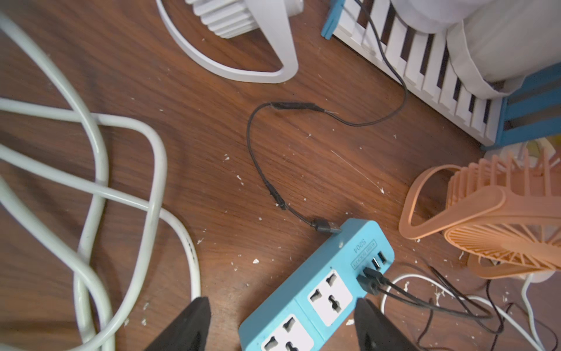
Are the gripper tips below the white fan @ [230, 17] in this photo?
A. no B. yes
B

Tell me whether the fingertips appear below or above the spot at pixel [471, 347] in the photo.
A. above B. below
A

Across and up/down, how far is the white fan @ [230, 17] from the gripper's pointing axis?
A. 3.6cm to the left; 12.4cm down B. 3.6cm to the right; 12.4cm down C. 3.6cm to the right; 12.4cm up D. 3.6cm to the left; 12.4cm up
D

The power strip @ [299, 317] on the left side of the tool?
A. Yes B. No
B

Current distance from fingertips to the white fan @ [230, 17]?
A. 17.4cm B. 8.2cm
A

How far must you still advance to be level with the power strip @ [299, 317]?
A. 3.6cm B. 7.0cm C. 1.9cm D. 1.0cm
A

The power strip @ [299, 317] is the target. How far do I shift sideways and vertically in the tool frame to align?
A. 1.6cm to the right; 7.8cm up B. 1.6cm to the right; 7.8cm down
B

